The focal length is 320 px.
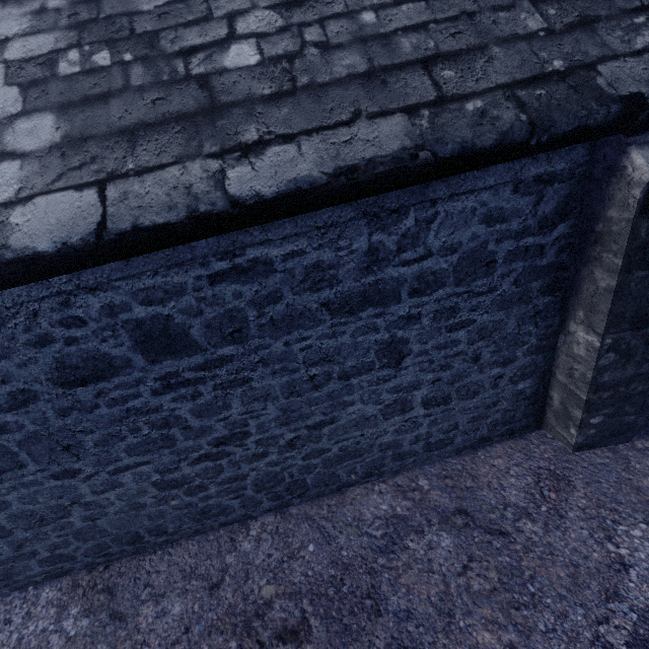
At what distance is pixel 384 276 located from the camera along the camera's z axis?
2.26 metres

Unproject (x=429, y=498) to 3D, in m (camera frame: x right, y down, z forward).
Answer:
(0.98, 1.63, 3.04)

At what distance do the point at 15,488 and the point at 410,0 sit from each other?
4.57 m

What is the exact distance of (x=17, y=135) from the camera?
190cm

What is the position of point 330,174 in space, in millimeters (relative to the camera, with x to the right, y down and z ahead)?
(30, -796, 1728)

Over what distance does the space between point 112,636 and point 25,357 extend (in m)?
2.39

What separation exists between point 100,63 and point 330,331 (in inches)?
89.2

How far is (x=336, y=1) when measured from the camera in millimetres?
2180

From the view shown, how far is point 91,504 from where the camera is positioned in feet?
9.04

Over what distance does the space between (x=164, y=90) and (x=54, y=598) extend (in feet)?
14.2

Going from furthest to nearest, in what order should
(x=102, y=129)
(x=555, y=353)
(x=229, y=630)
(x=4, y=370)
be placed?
(x=555, y=353) > (x=229, y=630) > (x=4, y=370) > (x=102, y=129)

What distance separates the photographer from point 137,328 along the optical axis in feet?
6.93

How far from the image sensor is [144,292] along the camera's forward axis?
202cm

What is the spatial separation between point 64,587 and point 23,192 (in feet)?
11.5

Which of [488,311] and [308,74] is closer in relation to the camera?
[308,74]

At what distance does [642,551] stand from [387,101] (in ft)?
11.9

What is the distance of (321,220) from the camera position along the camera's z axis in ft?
6.67

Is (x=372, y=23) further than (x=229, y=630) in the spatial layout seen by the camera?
No

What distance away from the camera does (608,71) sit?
75.7 inches

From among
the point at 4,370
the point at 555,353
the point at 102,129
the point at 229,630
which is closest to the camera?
the point at 102,129

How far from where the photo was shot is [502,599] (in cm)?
233

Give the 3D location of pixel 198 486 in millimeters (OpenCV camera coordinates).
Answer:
(-1123, 1439, 2887)

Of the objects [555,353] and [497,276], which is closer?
[497,276]
